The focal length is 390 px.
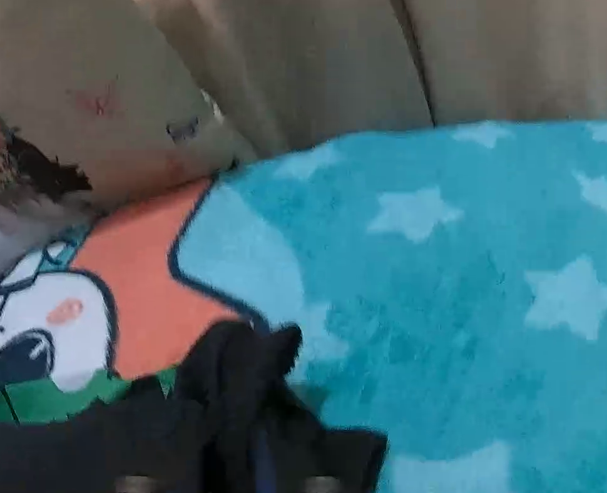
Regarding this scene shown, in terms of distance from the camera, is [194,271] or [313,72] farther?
[313,72]

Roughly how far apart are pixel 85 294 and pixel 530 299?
0.298 metres

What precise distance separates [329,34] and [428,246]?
0.643ft

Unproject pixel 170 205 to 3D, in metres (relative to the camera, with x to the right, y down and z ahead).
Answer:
(-0.114, -0.038, 0.320)

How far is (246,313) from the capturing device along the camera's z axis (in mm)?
208

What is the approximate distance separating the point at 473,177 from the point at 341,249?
0.363 feet

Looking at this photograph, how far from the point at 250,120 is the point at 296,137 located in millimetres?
45

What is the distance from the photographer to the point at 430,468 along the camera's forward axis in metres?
0.119

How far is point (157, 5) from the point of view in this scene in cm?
25.6

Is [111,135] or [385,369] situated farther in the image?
[111,135]

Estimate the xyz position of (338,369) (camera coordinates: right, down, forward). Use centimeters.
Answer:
(1.7, 5.4, 16.6)

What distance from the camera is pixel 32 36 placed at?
7.47 inches

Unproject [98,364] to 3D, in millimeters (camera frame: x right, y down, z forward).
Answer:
(-126, 71, 205)

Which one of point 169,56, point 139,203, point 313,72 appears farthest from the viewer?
point 139,203

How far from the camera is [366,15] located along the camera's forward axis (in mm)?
271

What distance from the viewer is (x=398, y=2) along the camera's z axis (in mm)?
268

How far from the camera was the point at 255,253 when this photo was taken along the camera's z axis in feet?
0.798

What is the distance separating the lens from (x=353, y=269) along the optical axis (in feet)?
0.695

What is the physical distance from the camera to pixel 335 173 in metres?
0.285

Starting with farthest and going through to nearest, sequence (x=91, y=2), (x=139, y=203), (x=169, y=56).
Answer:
(x=139, y=203) → (x=169, y=56) → (x=91, y=2)

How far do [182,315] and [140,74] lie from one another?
0.181 m

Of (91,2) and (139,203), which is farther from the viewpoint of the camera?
(139,203)

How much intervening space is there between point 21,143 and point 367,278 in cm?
29.0
